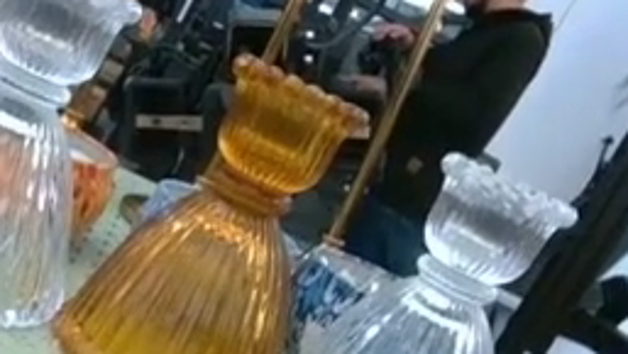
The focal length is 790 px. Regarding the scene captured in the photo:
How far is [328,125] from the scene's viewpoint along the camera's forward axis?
0.237m

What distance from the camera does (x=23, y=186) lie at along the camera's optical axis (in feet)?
0.708

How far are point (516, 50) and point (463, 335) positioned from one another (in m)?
2.365

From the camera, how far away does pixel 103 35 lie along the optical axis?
223 millimetres

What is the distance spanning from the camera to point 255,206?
23.4 cm

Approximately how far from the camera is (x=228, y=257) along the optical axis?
0.228 meters

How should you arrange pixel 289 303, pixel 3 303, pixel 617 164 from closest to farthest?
pixel 3 303 < pixel 289 303 < pixel 617 164

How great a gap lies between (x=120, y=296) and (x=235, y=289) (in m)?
0.033

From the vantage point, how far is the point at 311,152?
0.237m

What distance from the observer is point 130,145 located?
23.68 inches

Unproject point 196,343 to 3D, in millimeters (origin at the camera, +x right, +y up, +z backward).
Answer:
(-33, -47, -219)

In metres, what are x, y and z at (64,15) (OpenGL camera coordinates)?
(-0.069, 0.045, -0.218)

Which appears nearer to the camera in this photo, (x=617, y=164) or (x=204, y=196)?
(x=204, y=196)

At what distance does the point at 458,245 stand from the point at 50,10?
137 mm

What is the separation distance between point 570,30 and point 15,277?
14.959 ft

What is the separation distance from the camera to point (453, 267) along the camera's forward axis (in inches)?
9.78

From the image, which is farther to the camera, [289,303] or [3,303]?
[289,303]

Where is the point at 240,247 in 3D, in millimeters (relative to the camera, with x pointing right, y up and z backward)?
(-22, -21, -231)

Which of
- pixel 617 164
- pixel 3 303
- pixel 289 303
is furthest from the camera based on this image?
pixel 617 164

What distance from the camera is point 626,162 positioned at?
0.791 m

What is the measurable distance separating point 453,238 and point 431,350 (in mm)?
34

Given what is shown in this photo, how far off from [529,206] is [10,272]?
15.2 cm
